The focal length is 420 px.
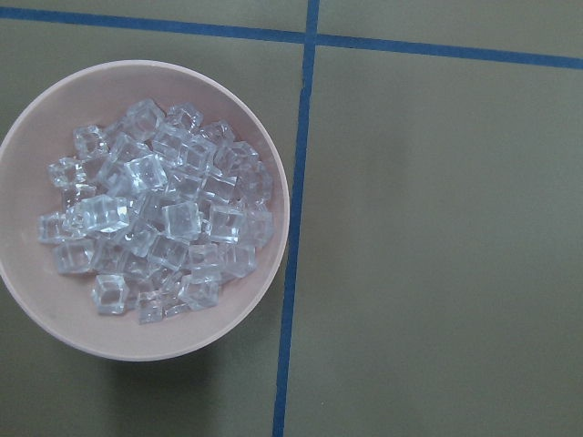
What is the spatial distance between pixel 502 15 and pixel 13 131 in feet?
1.346

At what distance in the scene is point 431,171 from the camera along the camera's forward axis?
383mm

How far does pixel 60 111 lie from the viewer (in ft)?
0.979

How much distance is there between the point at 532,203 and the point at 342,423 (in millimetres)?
266

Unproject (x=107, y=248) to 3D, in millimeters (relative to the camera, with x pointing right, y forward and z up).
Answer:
(-145, 328, -24)

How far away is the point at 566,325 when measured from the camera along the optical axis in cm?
38.8

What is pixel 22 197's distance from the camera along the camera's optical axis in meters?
0.304

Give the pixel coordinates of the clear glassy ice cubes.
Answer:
(154, 213)

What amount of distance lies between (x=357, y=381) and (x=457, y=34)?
32.8cm

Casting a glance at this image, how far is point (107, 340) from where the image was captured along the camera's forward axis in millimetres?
300

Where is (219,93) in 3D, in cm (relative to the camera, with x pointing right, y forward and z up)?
(-5.0, 28.7, 8.5)

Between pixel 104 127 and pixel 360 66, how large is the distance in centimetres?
22.5

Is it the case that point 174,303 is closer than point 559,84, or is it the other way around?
point 174,303

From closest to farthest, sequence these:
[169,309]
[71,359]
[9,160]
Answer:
[9,160]
[169,309]
[71,359]

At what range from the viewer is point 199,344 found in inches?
11.16

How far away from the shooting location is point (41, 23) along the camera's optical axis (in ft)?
1.223

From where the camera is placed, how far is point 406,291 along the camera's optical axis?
0.384 meters

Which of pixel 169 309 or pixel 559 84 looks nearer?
pixel 169 309
